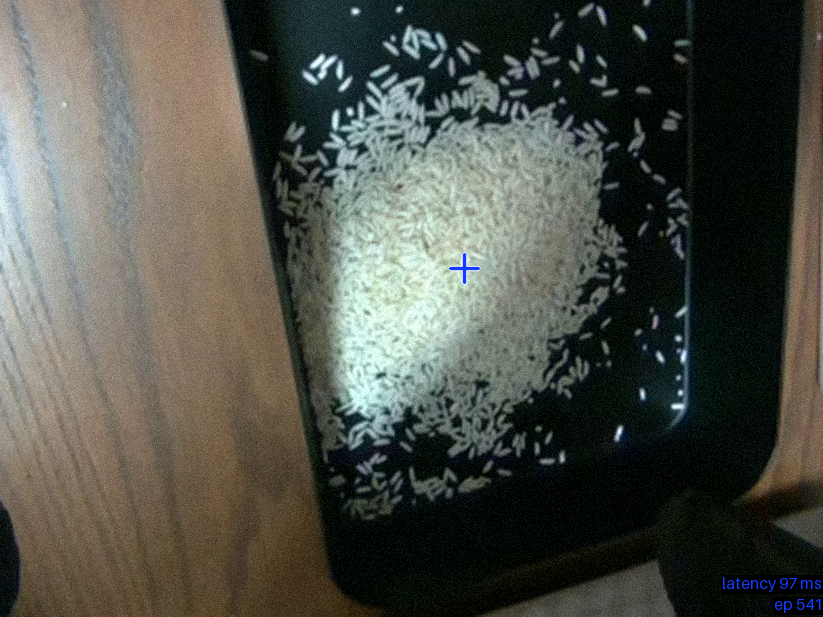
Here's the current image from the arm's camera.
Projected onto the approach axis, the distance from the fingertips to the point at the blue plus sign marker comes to 0.17m.
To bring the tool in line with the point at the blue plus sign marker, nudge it right.
